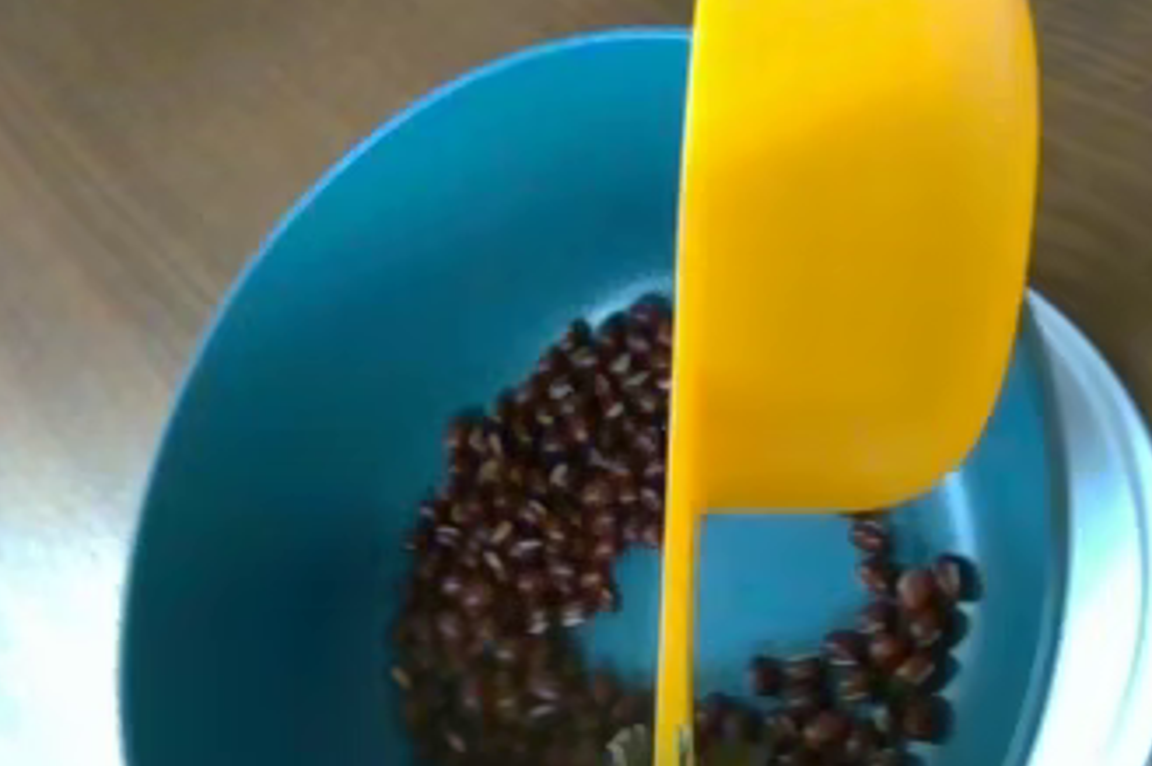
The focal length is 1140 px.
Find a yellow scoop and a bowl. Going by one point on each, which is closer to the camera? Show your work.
Yellow scoop: pixel (866, 106), depth ≈ 10.1 cm
Bowl: pixel (484, 229), depth ≈ 22.6 cm
Depths: 10.1 < 22.6
Closer: yellow scoop
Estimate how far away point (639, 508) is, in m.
0.228
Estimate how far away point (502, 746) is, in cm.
21.9
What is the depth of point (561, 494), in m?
0.234
